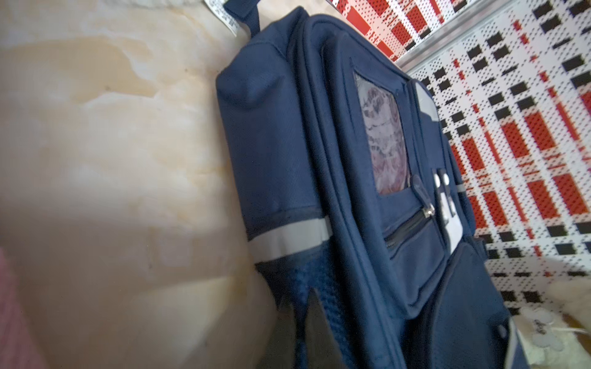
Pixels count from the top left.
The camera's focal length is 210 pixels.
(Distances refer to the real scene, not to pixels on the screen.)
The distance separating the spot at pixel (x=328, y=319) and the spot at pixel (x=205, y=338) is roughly 0.052 m.
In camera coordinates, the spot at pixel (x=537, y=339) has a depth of 0.313 m.
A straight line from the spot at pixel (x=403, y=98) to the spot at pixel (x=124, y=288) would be 0.237 m long.
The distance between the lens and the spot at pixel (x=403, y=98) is 0.202 m.
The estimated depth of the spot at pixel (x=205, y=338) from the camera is 0.086 m.
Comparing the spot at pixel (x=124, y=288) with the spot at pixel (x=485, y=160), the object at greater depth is the spot at pixel (x=485, y=160).
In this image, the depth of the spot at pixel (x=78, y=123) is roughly 0.078 m.
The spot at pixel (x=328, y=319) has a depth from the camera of 0.088 m.
